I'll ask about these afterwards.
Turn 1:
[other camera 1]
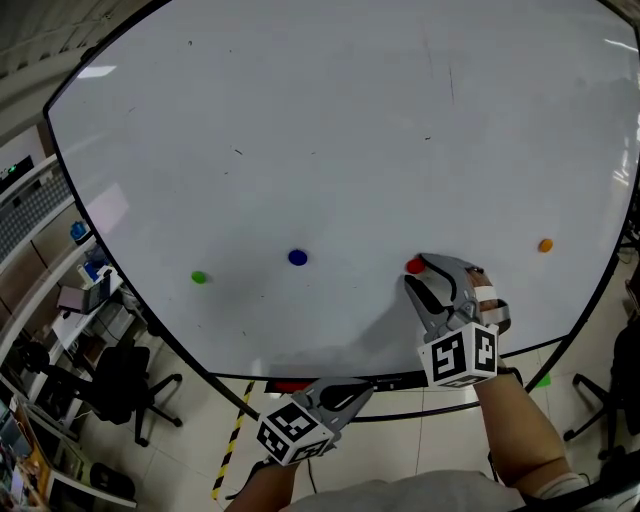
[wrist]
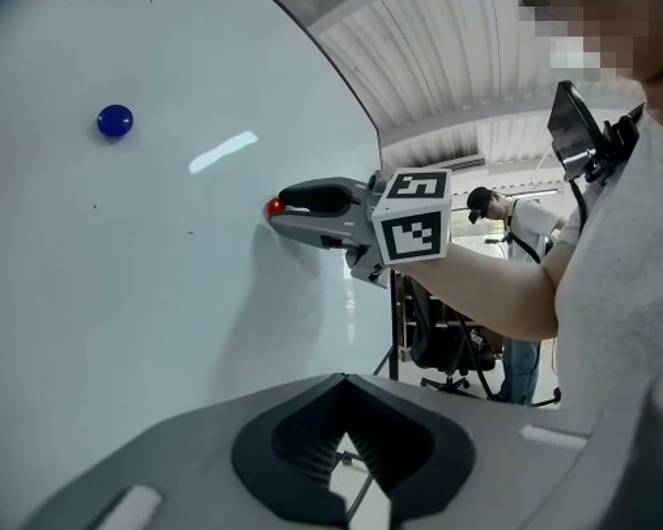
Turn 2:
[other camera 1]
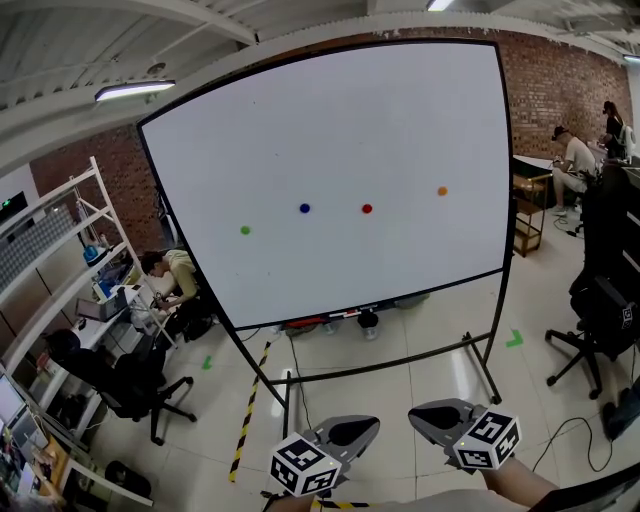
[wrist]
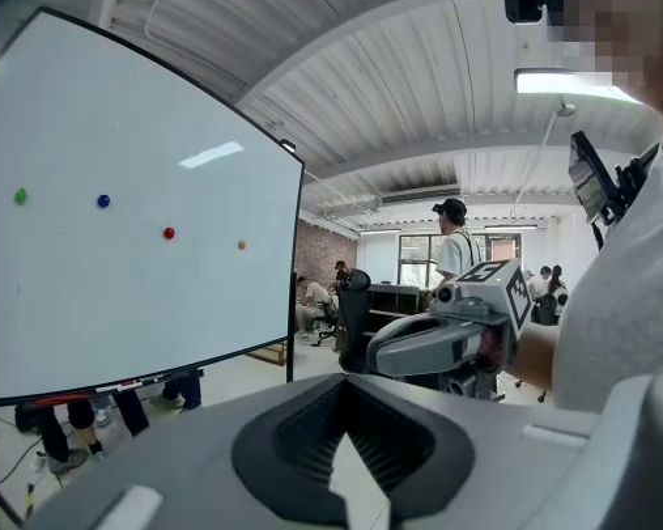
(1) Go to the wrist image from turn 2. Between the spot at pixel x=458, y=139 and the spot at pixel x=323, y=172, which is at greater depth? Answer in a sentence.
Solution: It would be the spot at pixel x=323, y=172.
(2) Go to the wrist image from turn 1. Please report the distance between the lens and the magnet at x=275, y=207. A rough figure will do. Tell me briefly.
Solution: 0.23 metres or so.
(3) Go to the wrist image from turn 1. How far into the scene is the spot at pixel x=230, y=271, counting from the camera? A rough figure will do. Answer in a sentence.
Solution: It's roughly 0.19 metres from the lens.
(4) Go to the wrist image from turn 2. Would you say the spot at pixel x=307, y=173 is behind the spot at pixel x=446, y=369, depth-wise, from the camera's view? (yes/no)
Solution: yes
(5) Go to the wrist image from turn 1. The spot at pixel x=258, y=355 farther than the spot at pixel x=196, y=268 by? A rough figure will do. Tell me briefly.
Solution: Something like 0.05 metres.
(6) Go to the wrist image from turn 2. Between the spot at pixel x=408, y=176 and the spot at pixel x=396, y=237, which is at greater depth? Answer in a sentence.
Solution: My answer is the spot at pixel x=396, y=237.
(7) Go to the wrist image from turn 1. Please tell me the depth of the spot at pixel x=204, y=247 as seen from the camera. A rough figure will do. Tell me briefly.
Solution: 0.17 metres from the camera.
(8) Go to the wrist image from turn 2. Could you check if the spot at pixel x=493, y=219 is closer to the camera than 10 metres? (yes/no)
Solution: yes
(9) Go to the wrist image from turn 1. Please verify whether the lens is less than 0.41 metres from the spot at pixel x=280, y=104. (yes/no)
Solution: yes
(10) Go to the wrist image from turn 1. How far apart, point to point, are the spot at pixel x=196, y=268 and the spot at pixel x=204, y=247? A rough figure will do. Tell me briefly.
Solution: About 0.02 metres.
